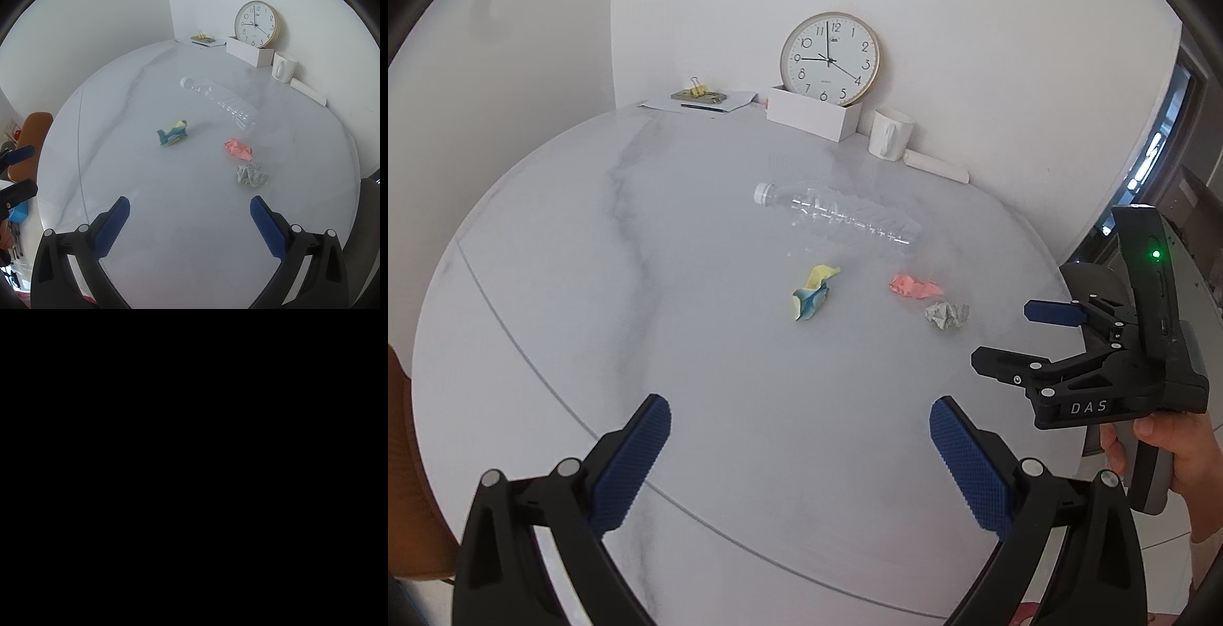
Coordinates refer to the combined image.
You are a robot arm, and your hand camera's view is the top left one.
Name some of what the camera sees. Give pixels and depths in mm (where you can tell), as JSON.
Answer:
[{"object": "round white marble table", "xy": [119, 166], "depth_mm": 287}, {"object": "white box", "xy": [249, 53], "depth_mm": 442}, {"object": "binder clip", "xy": [201, 39], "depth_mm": 658}, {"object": "gold-rimmed clock", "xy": [257, 24]}, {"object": "brown chair", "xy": [28, 142]}, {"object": "crumpled yellow-and-blue paper", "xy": [172, 133], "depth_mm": 285}]

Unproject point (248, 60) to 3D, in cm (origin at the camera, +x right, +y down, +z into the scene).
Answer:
(24.1, -39.3, 47.0)

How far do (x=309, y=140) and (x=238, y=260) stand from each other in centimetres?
31.9

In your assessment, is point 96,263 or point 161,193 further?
point 161,193

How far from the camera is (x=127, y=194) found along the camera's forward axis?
0.833 ft

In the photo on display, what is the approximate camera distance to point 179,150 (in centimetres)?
29.2

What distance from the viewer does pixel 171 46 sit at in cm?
63.9

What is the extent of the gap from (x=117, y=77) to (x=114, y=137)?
0.36 m

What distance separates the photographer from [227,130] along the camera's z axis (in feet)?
1.00

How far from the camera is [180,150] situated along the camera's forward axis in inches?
11.48

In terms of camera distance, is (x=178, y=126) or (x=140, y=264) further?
(x=178, y=126)

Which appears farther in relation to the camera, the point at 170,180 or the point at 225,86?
the point at 225,86

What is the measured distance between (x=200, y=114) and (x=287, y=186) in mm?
250

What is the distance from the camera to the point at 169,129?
1.056 ft

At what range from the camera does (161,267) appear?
0.606 feet

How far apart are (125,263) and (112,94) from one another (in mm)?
507

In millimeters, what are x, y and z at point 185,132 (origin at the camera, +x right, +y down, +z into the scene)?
(-8, -50, 301)

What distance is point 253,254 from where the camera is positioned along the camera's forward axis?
182mm
